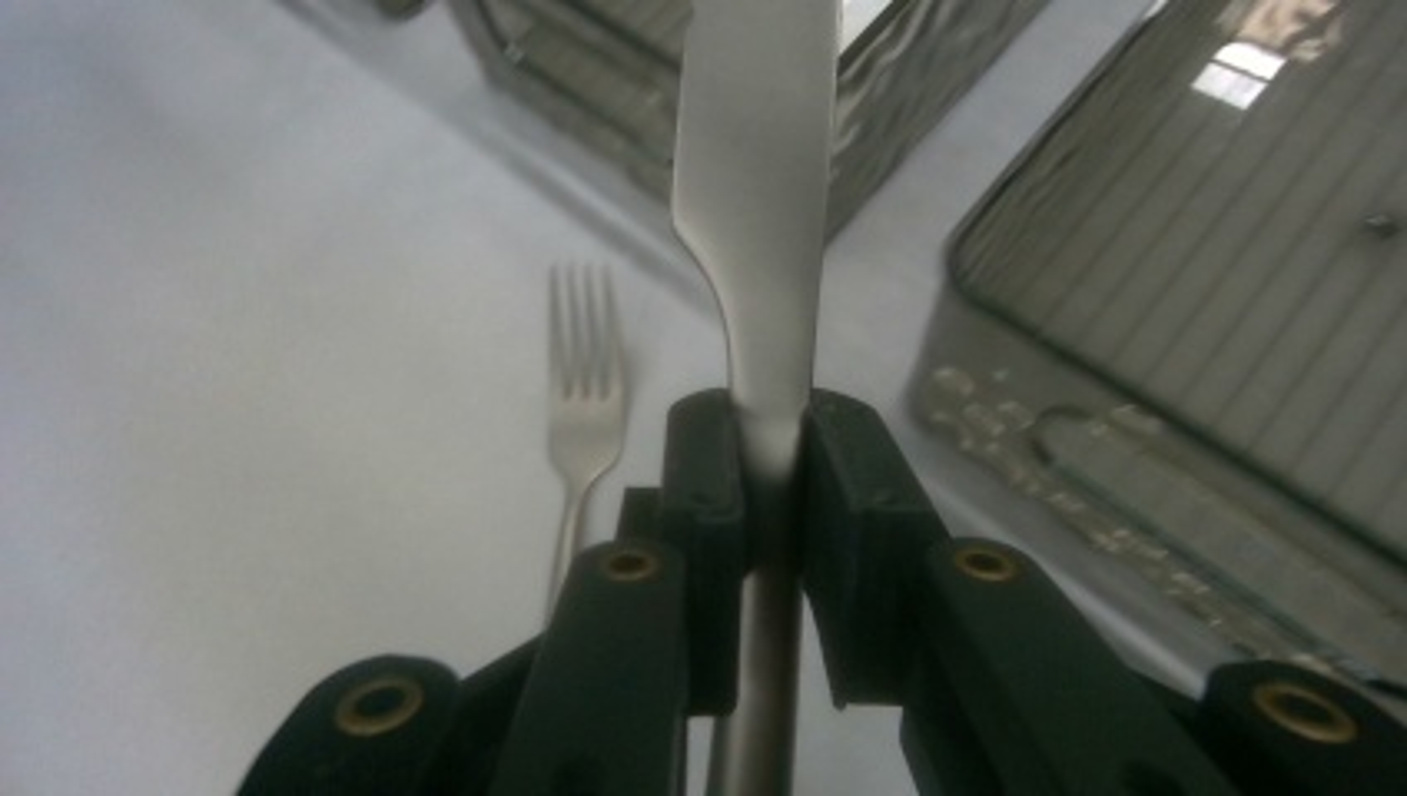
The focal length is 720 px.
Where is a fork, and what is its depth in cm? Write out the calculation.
Position in the image: (582, 326)
Opposite edges: (549, 439), (622, 439)
Apparent span = 622 - 549 = 73 px
Actual span ≈ 2.3 cm
Depth = focal length · actual span / apparent span = 720 · 2.3 / 73 = 22.7 cm
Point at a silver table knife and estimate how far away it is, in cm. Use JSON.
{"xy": [764, 41], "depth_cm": 9.2}
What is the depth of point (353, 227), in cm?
25.6
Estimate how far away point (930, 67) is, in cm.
20.0
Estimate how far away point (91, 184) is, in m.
0.279
